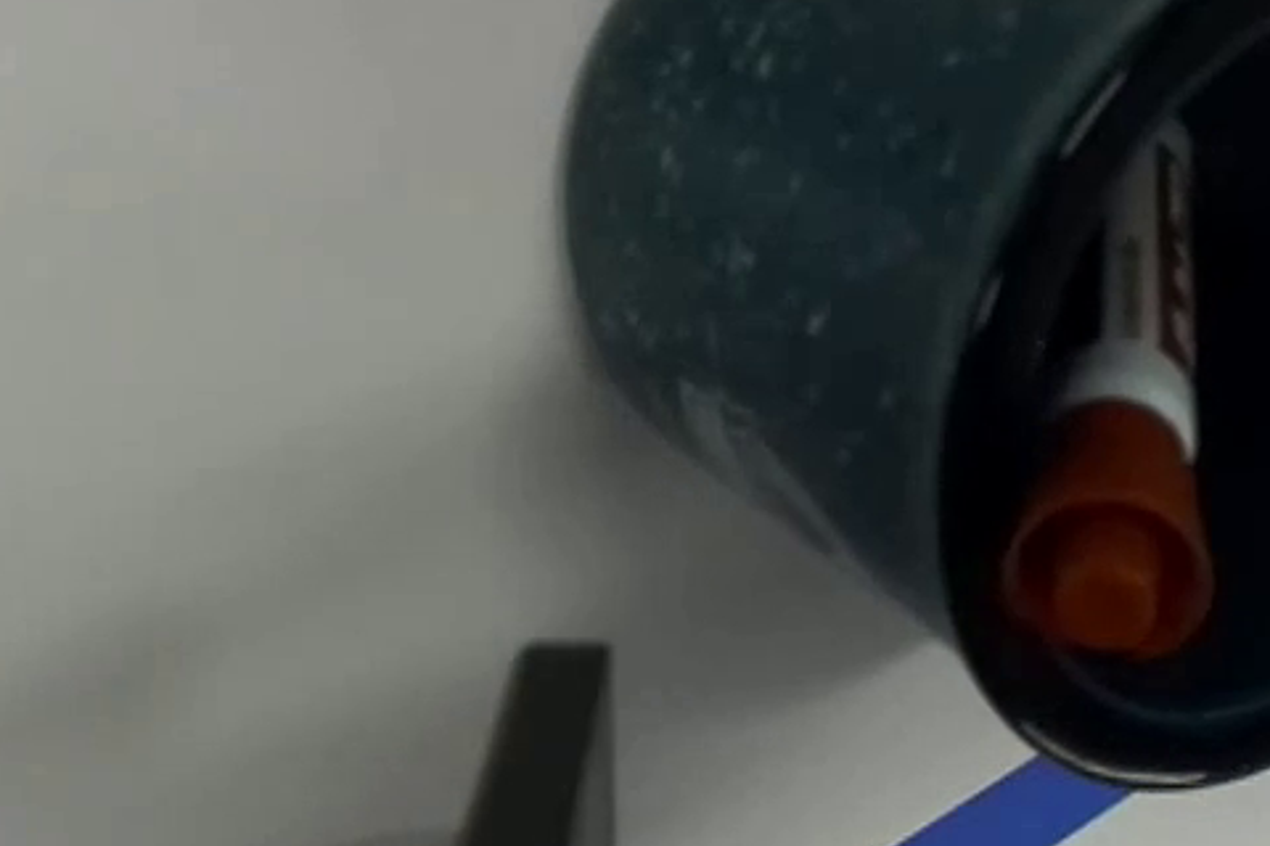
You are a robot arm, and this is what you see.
Prompt: From this photo, how wide is the reddish cap located at (1104, 559)?
Response: 18 millimetres.

Prompt: Guess how far the reddish cap located at (1104, 559) is from the lens.
Response: 180 millimetres.

